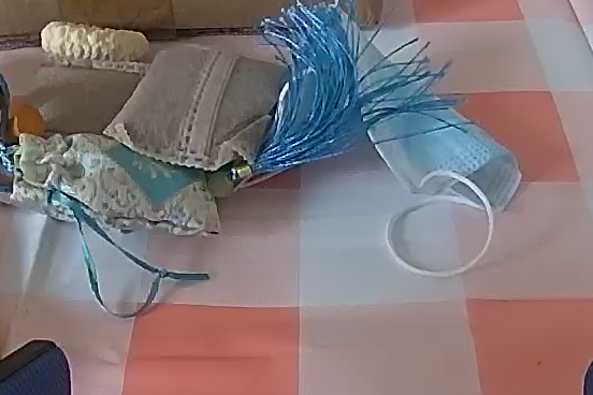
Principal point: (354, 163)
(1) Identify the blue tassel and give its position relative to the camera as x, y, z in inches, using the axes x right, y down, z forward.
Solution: (0.0, -1.3, 11.4)
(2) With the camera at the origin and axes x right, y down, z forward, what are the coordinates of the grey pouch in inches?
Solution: (-2.0, -0.9, 11.5)
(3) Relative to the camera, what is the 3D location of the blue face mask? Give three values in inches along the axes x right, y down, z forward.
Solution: (1.5, 0.0, 11.2)
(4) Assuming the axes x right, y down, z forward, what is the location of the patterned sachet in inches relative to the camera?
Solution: (-2.8, 0.2, 10.2)
